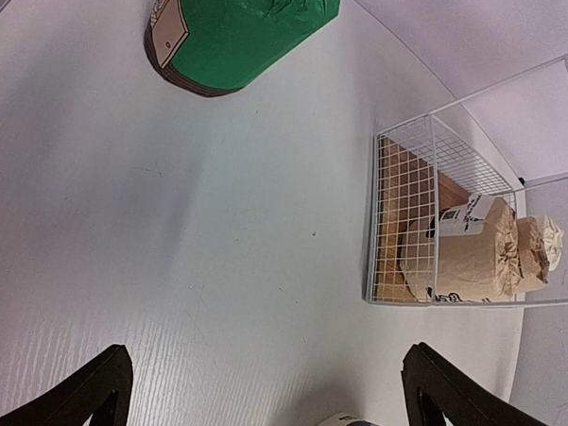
In this picture, how far from the camera is the point at (130, 129)? 0.216 metres.
How far into the scene is the point at (8, 81), counting from the camera? 0.162 metres.
Measure how much further back the point at (514, 361) is relative to the point at (512, 57). 0.184 metres.
what's the real distance the point at (512, 57) to the point at (8, 199) 0.721 metres.
Judging from the image, how far is the point at (8, 81) from the point at (514, 361)? 1.039 metres.
Tell me how far into the scene the point at (8, 199) sits, measured from the camera. 0.160 metres.
Estimate the distance between the camera and the point at (144, 130). 0.222 metres.
